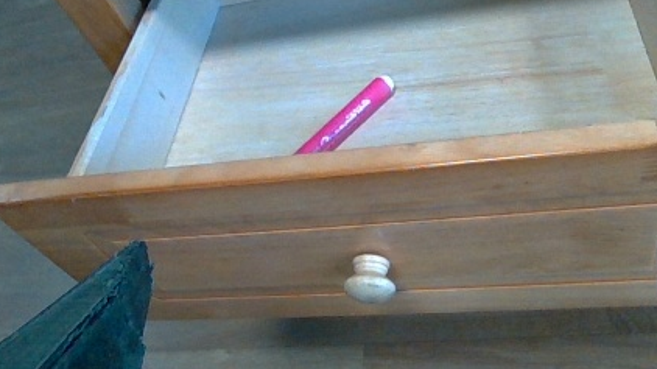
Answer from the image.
[request] how far left-right is the drawer located at <404, 181> relative to the hand
Report lengths in inches.
[reply] right by 0.7
[request] Determine if the end effector, advanced 7.3 inches along its pointing direction, would still be short of the marker located at <344, 115>.
[reply] Yes.
[request] The marker located at <344, 115>, left or right of the fingertips, and how much (inches)?
[reply] left by 0.3
[request] Along the approach direction, how far is the drawer located at <404, 181> past the fingertips (inches)? Just the number.
[reply] 5.3
